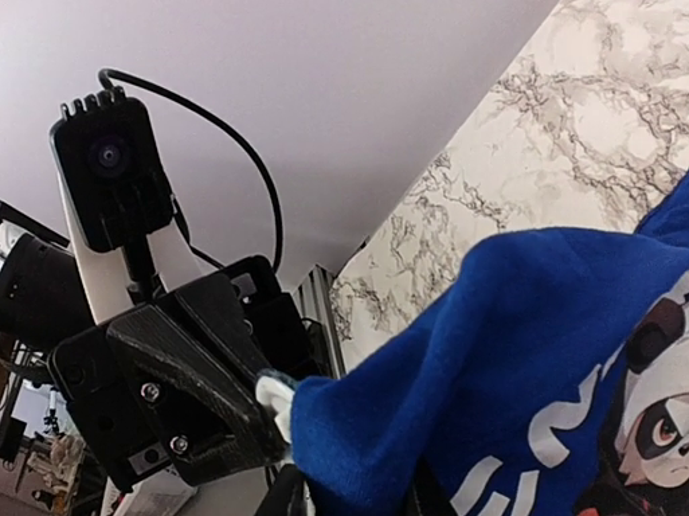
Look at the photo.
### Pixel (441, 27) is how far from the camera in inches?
It's roughly 21.2 inches from the lens.

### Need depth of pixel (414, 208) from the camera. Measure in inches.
I'd estimate 21.1 inches.

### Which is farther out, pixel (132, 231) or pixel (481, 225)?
Pixel (481, 225), by depth.

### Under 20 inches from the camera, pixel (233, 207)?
No

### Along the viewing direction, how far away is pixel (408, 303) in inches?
Close to 18.2 inches.

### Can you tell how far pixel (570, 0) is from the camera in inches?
Looks like 17.3 inches.

